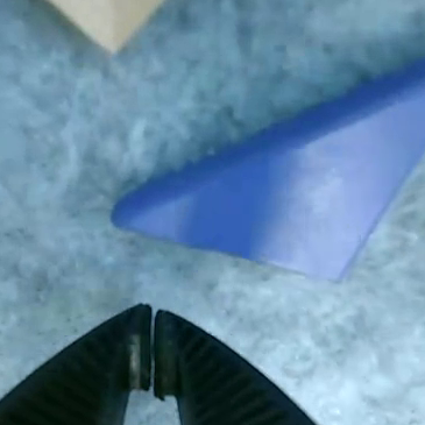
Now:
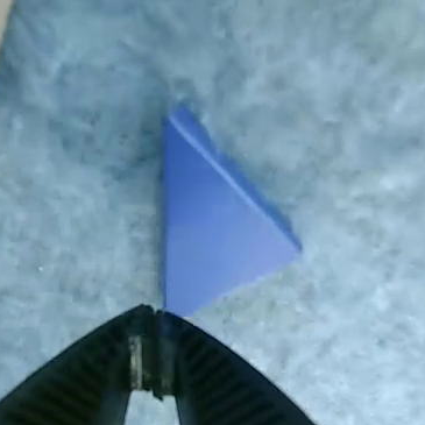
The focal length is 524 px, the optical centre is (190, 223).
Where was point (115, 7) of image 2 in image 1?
out of view
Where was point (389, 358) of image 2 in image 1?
out of view
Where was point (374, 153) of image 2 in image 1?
out of view
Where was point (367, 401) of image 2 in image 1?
out of view
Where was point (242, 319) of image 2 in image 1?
out of view
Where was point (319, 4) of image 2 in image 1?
out of view
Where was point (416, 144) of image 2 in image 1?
out of view
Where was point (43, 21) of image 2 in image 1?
out of view
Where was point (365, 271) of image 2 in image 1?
out of view
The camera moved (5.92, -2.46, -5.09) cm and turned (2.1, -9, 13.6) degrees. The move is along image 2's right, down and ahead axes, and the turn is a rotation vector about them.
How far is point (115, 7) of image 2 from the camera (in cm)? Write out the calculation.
Match in image 1: out of view, so can't triangulate
Depth by eye ~ 11.0 cm
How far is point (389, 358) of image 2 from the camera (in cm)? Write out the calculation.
Match in image 1: out of view, so can't triangulate
Depth by eye ~ 16.5 cm
